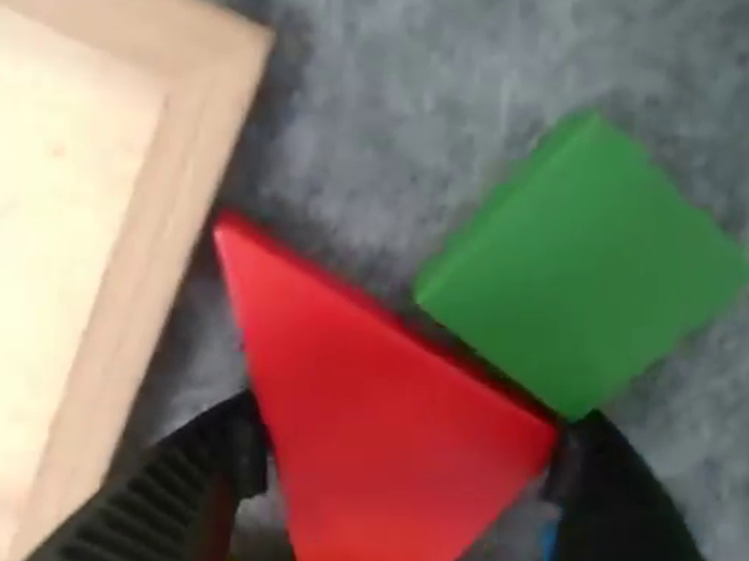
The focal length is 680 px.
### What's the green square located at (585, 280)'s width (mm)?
35

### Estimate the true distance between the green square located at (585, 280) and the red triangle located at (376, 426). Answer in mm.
39

